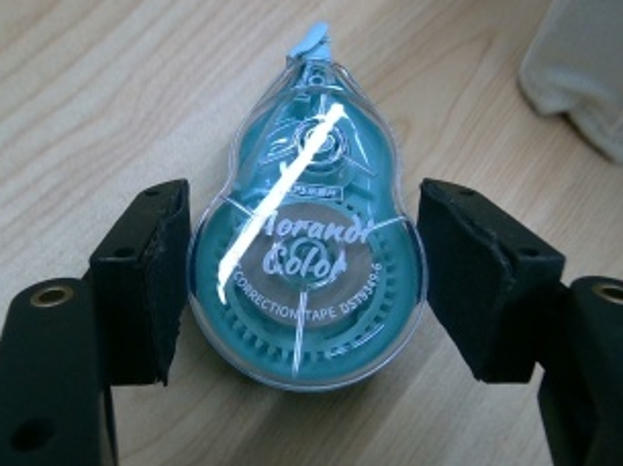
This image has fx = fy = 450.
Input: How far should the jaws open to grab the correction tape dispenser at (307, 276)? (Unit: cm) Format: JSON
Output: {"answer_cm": 4.4}
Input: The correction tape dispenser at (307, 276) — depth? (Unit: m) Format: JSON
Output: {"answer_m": 0.086}
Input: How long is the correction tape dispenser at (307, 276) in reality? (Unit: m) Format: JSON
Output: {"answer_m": 0.064}
